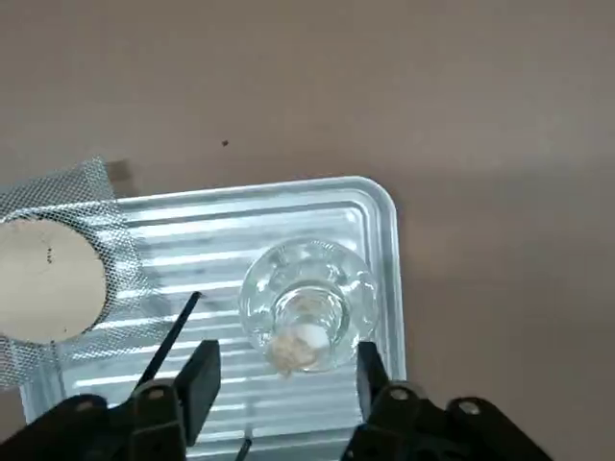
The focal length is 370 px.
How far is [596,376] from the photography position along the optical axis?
0.877ft

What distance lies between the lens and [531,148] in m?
0.243

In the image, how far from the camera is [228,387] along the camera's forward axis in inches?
10.26

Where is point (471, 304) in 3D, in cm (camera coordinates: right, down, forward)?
(11.2, 4.8, 25.7)

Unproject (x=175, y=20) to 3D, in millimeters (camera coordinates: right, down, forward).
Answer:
(-82, -133, 228)

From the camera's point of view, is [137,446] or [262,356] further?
[262,356]

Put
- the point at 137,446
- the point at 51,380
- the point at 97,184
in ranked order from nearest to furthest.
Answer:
1. the point at 137,446
2. the point at 97,184
3. the point at 51,380

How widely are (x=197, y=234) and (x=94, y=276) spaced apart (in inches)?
2.80

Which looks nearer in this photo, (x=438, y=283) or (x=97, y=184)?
(x=97, y=184)

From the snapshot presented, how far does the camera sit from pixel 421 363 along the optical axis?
263mm

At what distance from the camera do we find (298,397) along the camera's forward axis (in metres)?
0.262

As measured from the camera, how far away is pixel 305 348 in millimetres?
147

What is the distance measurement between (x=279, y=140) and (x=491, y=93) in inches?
5.50

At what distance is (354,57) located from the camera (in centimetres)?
23.3

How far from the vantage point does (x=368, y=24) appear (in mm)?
230

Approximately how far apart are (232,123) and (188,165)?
0.128 feet

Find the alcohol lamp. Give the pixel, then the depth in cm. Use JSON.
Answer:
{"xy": [307, 306], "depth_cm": 17.0}

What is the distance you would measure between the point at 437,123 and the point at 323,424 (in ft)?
0.729
